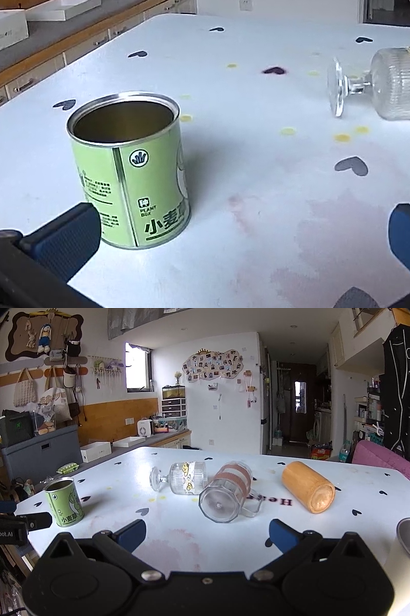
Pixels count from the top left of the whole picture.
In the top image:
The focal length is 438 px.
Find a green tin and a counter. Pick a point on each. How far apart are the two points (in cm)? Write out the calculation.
Green tin: pixel (129, 170), depth ≈ 24.4 cm
Counter: pixel (35, 53), depth ≈ 141.8 cm
Difference in the image plane ≈ 70.9 cm
Depth difference = 141.8 - 24.4 = 117.4 cm
Total distance = √(difference in the image plane² + depth difference²) = √(70.9² + 117.4²) = 137.1 cm
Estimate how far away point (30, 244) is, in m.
0.094
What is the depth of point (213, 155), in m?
0.374
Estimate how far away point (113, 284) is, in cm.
24.1
